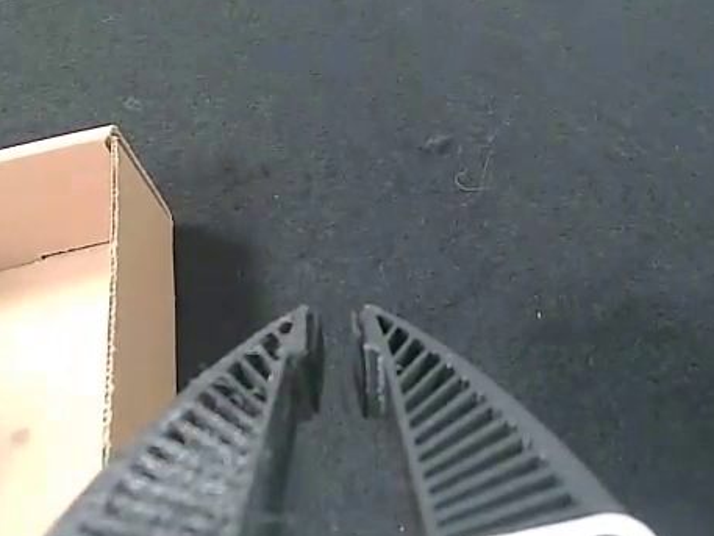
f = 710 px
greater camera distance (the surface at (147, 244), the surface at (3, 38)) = The surface at (3, 38)
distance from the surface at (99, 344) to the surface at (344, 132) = 12.2 cm
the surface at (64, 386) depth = 24.9 cm
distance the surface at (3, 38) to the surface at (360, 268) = 24.6 cm
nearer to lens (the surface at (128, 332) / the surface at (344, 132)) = The surface at (128, 332)
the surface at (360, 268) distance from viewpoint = 25.0 cm
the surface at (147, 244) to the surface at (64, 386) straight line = 5.6 cm
